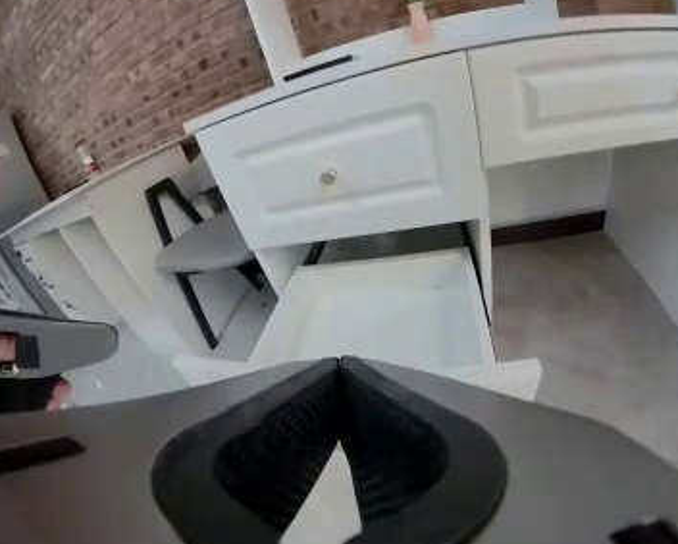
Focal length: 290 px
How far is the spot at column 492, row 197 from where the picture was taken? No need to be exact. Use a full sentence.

From the lens, the spot at column 492, row 197 is about 37 inches away.

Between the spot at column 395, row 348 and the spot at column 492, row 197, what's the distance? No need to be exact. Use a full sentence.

The 3D distance between the spot at column 395, row 348 and the spot at column 492, row 197 comes to 30 inches.

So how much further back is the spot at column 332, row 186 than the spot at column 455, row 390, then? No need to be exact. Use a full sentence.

The front-to-back separation from the spot at column 455, row 390 back to the spot at column 332, row 186 is 12 inches.

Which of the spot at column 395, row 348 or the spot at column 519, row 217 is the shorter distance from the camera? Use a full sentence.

Of the spot at column 395, row 348 and the spot at column 519, row 217, the shallower in depth is the spot at column 395, row 348.

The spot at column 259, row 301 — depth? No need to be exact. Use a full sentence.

From the lens, the spot at column 259, row 301 is about 50 inches away.

